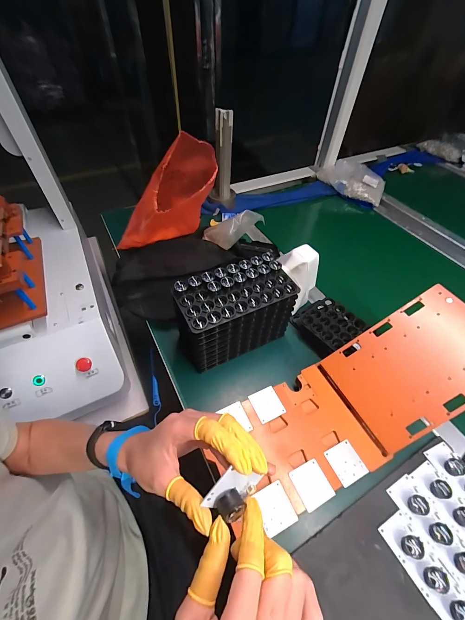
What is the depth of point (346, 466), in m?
0.378
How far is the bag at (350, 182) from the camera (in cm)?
95.0
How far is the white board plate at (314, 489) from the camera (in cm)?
36.0
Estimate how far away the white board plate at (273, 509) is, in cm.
34.4
